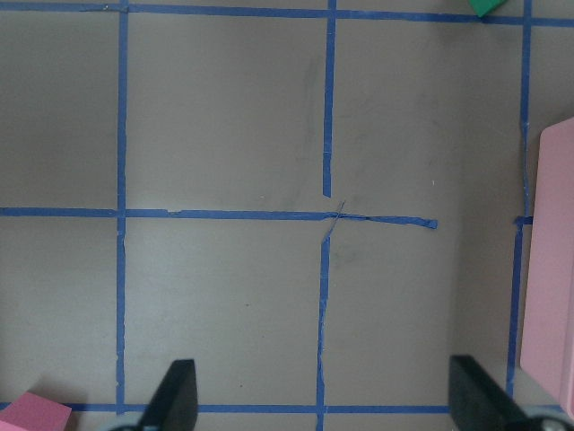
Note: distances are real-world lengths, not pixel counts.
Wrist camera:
The estimated distance from pixel <1, 187> to pixel <552, 206> is 25.1 inches.
Looking through the camera, pixel <22, 267> is about 19.4 inches away.
Between pixel <166, 255> and pixel <22, 267>, the distance is 6.7 inches.
The camera depth at pixel <18, 23> is 19.0 inches.
Along the camera's viewing axis, pixel <34, 236> is 19.4 inches out.
Pixel <548, 259> is at a depth of 18.5 inches.
